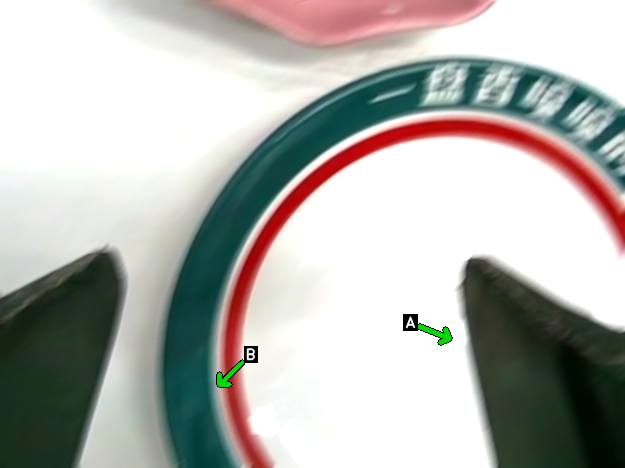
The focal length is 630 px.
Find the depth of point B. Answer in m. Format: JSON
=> {"result_m": 0.201}
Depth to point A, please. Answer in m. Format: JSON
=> {"result_m": 0.223}
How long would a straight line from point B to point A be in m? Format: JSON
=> {"result_m": 0.082}
